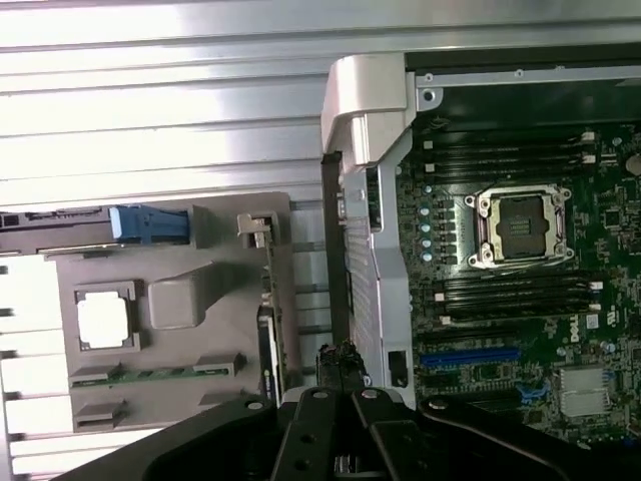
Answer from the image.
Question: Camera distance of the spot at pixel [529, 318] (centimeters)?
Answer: 36.5 centimeters

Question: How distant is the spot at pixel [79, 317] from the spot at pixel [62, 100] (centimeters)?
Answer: 20.1 centimeters

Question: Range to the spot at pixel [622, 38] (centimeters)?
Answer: 37.2 centimeters

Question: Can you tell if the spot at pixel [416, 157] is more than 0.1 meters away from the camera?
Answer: yes

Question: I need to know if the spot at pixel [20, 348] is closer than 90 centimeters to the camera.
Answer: yes

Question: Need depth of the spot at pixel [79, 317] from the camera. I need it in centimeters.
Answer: 34.7 centimeters

